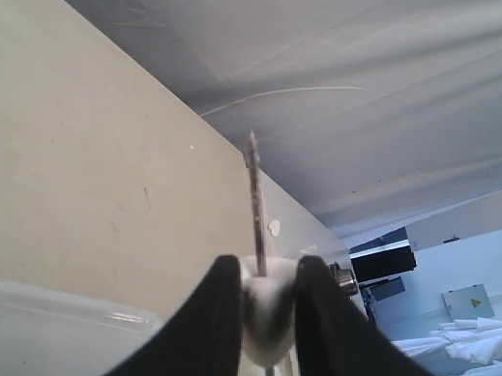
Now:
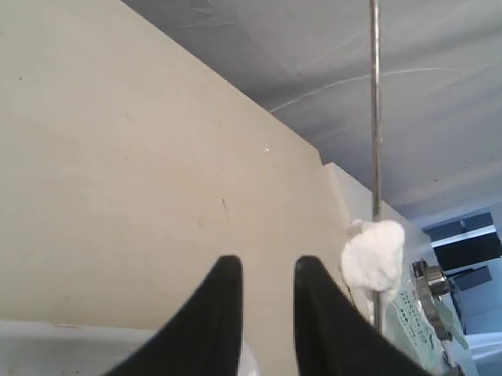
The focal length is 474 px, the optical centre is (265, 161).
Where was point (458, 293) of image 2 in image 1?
[374, 303]
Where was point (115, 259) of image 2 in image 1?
[38, 229]
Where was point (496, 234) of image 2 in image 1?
[409, 247]
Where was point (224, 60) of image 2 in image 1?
[156, 61]
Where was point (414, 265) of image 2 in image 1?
[329, 267]
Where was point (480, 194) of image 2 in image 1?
[393, 207]
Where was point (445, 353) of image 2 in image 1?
hidden
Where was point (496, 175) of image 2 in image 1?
[407, 189]
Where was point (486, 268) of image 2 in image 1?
[399, 279]
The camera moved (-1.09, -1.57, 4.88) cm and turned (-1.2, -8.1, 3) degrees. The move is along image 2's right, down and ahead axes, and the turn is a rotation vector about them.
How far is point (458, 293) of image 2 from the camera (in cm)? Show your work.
In image 1: (374, 303)
Lens distortion: small
Without the rotation = (374, 303) rotated by (1.2, 8.1, -3) degrees = (454, 290)
Parallax in x = 454 - 458 = -4 px, too small to triangulate
Depth by eye: about 577.6 cm
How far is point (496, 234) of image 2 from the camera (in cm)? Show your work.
In image 1: (409, 247)
Lens distortion: small
Without the rotation = (409, 247) rotated by (1.2, 8.1, -3) degrees = (490, 231)
Parallax in x = 490 - 496 = -6 px, too small to triangulate
Depth by eye: about 520.1 cm
